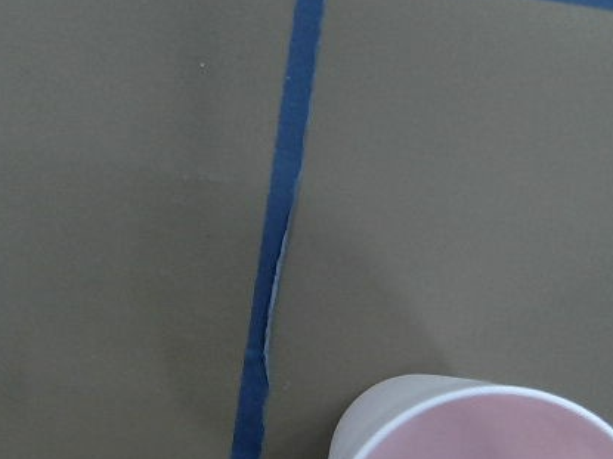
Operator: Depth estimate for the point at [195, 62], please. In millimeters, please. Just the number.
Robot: 231
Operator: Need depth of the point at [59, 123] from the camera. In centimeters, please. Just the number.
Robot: 22.7
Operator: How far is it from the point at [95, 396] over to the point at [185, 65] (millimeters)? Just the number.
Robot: 113
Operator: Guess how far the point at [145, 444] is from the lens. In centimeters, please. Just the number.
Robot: 22.2
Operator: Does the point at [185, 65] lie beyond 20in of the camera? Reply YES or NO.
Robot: NO
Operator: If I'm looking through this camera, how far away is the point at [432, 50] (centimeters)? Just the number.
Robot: 23.5
